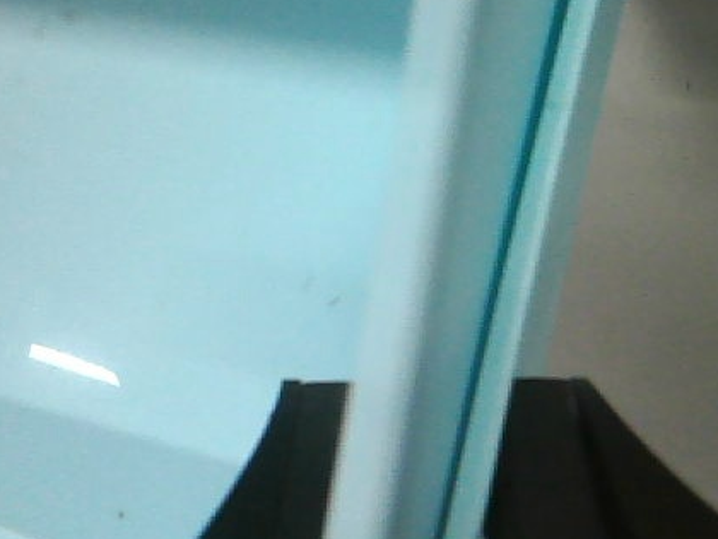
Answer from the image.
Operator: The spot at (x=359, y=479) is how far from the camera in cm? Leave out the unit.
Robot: 8.3
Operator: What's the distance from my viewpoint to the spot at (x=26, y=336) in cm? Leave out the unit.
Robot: 22.7
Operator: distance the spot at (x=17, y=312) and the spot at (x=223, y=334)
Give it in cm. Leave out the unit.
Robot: 5.7
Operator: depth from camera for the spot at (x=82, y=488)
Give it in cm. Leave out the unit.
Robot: 22.2
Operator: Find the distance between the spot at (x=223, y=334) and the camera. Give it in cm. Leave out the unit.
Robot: 21.1
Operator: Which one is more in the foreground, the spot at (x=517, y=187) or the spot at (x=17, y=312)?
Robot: spot at (x=517, y=187)
